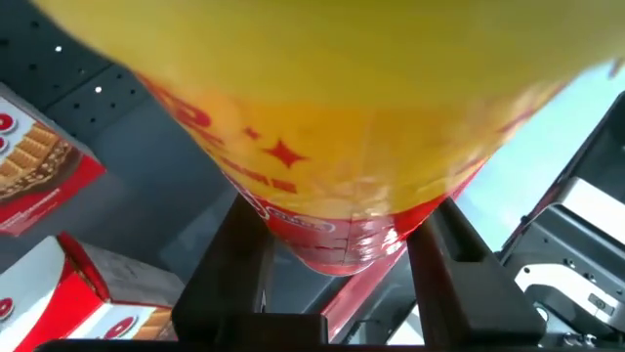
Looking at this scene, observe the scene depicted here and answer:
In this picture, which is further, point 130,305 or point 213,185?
point 213,185

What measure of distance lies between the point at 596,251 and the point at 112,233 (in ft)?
1.610

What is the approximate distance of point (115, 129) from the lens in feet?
1.044

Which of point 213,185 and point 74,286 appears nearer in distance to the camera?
point 74,286

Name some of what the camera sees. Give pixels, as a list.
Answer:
- can [332, 147]

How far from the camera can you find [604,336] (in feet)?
1.057

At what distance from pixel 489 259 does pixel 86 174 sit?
33.3cm

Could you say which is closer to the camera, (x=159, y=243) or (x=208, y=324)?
(x=208, y=324)

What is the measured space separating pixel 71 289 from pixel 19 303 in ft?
0.074

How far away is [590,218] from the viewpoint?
352mm

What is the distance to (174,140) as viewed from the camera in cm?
32.0

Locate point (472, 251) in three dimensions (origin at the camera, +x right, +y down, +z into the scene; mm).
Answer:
(40, 18, 79)

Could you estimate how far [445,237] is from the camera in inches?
3.27

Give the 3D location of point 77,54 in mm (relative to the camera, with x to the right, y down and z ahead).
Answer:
(-190, -102, 260)

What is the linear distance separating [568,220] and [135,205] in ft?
1.495

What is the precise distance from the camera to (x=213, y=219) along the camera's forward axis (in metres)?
0.289

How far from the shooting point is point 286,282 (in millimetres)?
260

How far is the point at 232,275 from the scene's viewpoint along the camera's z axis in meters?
0.074
